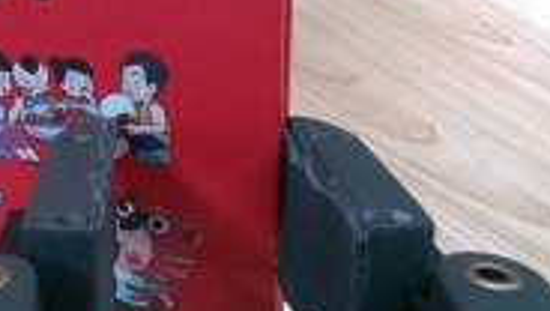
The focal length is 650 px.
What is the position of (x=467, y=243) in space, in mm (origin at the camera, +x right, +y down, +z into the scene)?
(62, 29, 232)

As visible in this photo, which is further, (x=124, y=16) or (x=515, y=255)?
(x=515, y=255)

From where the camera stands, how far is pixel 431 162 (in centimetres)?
25.5

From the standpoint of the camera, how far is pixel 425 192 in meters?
0.245

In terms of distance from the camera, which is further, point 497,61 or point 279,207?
point 497,61

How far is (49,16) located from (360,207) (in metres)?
0.049

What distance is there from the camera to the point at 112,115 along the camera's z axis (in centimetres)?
9.3

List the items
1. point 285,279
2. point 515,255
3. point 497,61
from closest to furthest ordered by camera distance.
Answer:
point 285,279, point 515,255, point 497,61

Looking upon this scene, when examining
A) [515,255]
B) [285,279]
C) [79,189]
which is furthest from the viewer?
[515,255]

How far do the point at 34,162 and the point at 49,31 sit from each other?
0.023 meters

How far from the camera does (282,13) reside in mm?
85

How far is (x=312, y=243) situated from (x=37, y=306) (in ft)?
0.124

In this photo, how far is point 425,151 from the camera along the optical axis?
0.258 metres

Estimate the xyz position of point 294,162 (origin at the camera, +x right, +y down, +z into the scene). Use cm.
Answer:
(0.2, 0.1, 9.1)

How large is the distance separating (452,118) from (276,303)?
178 millimetres

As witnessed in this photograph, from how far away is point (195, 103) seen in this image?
91 mm

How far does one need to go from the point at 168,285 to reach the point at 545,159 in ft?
0.603

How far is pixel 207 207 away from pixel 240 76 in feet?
0.072

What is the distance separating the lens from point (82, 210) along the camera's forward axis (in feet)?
0.231

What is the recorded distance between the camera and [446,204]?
0.242 m

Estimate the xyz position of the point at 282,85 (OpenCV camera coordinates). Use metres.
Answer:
(0.001, -0.010, 0.090)

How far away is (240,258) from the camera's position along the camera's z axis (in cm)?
10.3
